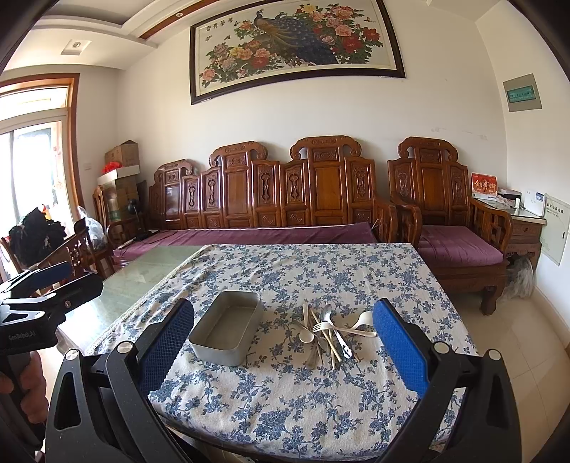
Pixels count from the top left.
Prompt: Could you check which is nearer to the camera, the spot at 287,334 or the spot at 316,96?
Response: spot at 287,334

Prompt: Which of the spot at 451,326 and the spot at 175,160 is the camera farther from?
Response: spot at 175,160

Prompt: Is the spot at 330,426 or the spot at 409,130 the nearer one?
Response: spot at 330,426

Prompt: How much is the distance from the spot at 175,160 to the spot at 287,334? (Unit: meters) Digits only.
Response: 1.98

